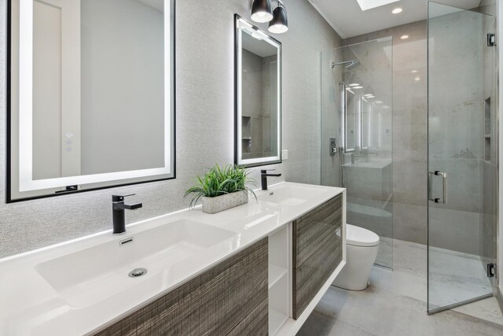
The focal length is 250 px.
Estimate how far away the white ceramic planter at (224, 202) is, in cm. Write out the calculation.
Edges: (201, 206), (248, 198)
True span ~ 24.5 cm
Apparent span = sqrt((248 - 201)**2 + (206 - 198)**2) = 48 px
Depth = focal length * true span / apparent span = 250 * 24.5 / 48 = 127.6 cm
